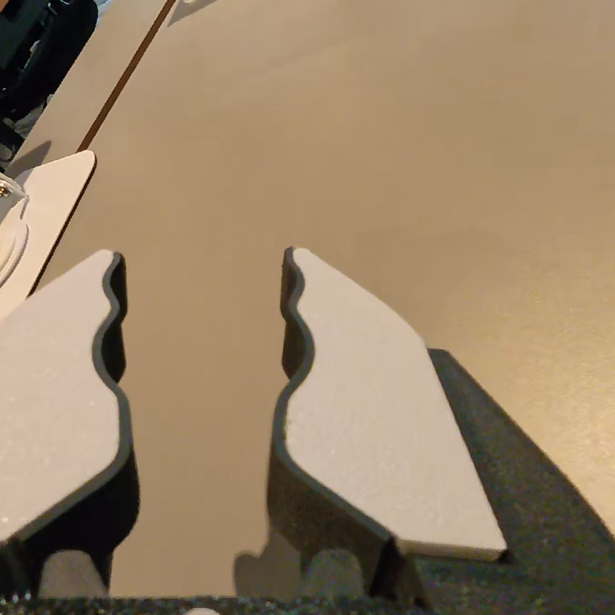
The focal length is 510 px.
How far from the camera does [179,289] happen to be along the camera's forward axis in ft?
0.878

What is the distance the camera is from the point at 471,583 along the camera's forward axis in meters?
0.063

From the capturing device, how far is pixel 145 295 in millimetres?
281

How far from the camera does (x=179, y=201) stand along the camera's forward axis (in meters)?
0.310

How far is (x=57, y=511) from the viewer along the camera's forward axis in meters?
0.059

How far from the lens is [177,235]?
0.292 m

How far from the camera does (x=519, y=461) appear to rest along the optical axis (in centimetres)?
7.9

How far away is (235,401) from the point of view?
0.707 feet

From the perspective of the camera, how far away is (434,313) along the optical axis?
0.635ft
